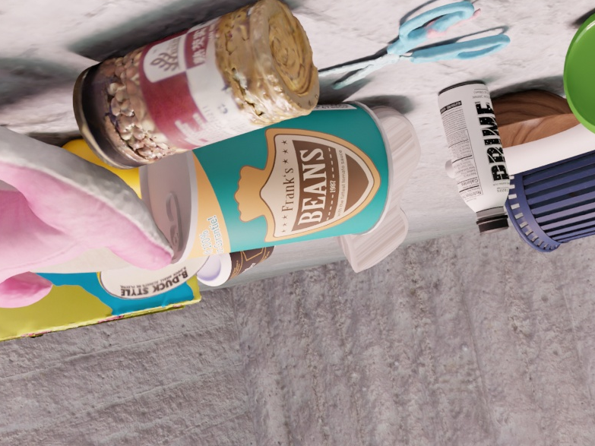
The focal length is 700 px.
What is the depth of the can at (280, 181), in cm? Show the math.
Edge pixels: (144, 201), (390, 162)
True size across the view ≈ 17.1 cm
Size in pixels = √((390 - 144)² + (201 - 162)²) = 249 px
Depth = focal length · true size / size in pixels = 700 · 17.1 / 249 = 48.1 cm
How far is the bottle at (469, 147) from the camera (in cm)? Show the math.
Edge pixels: (459, 82), (491, 230)
True size across the view ≈ 11.8 cm
Size in pixels = √((491 - 459)² + (230 - 82)²) = 151 px
Depth = focal length · true size / size in pixels = 700 · 11.8 / 151 = 54.7 cm
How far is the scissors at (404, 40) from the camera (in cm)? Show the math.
Edge pixels: (318, 73), (506, 27)
True size across the view ≈ 12.0 cm
Size in pixels = √((506 - 318)² + (73 - 27)²) = 194 px
Depth = focal length · true size / size in pixels = 700 · 12.0 / 194 = 43.3 cm
